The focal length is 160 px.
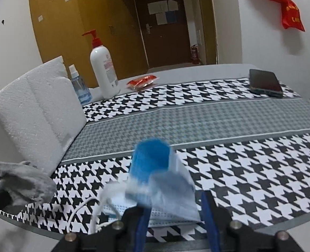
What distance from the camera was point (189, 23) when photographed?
3.15 m

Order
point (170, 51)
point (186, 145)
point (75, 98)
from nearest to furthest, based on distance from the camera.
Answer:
point (186, 145) < point (75, 98) < point (170, 51)

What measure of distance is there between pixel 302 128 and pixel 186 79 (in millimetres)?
308

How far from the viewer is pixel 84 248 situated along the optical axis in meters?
0.06

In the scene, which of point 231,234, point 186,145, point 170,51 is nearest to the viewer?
point 231,234

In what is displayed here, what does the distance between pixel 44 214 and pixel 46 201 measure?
5.7cm

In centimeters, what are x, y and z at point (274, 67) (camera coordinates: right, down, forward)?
(100.8, -56.4, 108.2)

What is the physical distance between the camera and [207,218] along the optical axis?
0.08 metres

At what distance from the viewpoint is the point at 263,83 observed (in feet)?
1.00

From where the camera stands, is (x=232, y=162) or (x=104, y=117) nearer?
(x=232, y=162)

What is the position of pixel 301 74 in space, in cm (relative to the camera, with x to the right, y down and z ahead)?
(134.4, -58.3, 103.2)

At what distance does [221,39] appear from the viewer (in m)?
1.55

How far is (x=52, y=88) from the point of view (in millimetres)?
246

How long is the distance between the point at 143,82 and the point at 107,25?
1.78 metres

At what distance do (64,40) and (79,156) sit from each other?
153.0cm

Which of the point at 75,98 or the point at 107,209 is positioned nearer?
the point at 107,209

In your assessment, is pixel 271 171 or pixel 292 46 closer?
pixel 271 171

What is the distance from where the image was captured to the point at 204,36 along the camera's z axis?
7.732 feet

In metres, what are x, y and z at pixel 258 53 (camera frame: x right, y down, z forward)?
(0.816, -0.643, 1.054)

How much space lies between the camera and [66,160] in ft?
0.82

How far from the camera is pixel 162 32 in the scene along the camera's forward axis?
10.938ft

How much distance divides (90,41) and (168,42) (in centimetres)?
257.5

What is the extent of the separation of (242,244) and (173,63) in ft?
13.19
